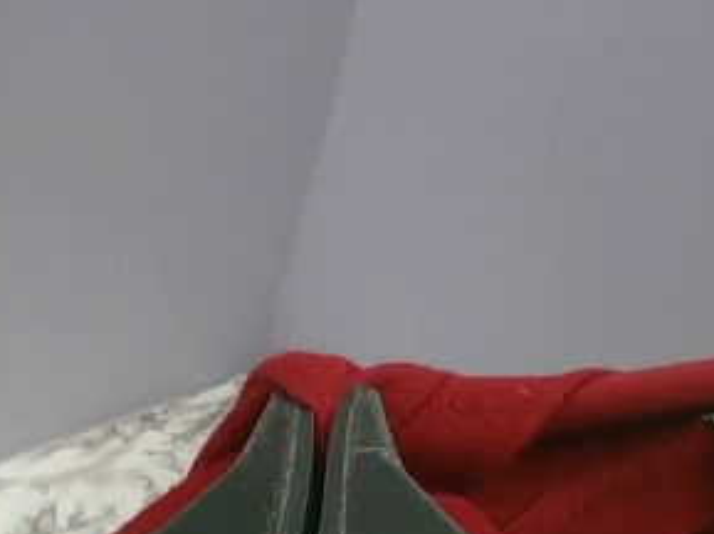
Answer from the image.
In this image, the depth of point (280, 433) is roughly 120 millimeters.
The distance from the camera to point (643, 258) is 885 millimeters.
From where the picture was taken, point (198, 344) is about 1108 millimeters away.
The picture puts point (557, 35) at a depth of 900 millimeters.
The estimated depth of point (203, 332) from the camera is 1106 millimeters.
